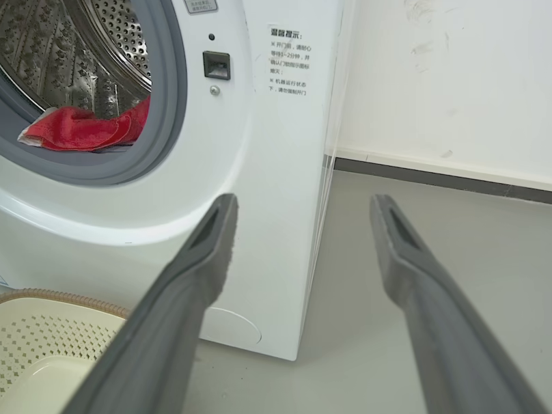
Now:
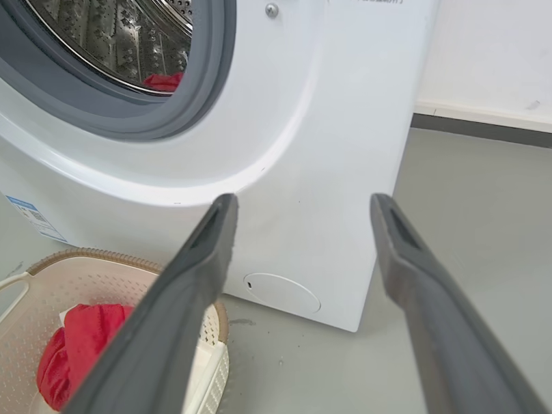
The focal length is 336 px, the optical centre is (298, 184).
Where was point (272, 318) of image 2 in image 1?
[217, 353]
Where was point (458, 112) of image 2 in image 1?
[387, 159]
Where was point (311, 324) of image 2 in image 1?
[255, 356]
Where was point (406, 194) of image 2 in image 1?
[342, 232]
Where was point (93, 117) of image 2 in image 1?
[51, 165]
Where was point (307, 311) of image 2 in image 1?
[250, 343]
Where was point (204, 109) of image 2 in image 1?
[157, 161]
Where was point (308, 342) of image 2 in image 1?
[251, 374]
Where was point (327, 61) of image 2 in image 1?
[256, 130]
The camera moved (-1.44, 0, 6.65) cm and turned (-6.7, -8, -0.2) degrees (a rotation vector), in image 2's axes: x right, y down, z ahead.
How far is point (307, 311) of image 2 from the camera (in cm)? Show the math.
Match in image 1: (250, 343)
Lens distortion: small
Corrected for the turn = (250, 343) rotated by (6.7, 8, 0.2) degrees = (298, 296)
Disparity in y = 296 - 311 = -15 px
Pixels from centre = 296 - 184 = 112 px
Depth = (focal length * move down - pixels from centre * move ahead) / disparity = (336 * 0 - 112 * 6.65) / (-15) = (0 - 744.8) / (-15) = -744.8 / (-15) = 49.7 cm
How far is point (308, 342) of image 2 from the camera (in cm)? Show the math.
Match in image 1: (251, 374)
Lens distortion: small
Corrected for the turn = (251, 374) rotated by (6.7, 8, 0.2) degrees = (299, 324)
Disparity in y = 324 - 342 = -18 px
Pixels from centre = 324 - 184 = 140 px
Depth = (focal length * move down - pixels from centre * move ahead) / disparity = (336 * 0 - 140 * 6.65) / (-18) = (0 - 931) / (-18) = -931 / (-18) = 51.7 cm
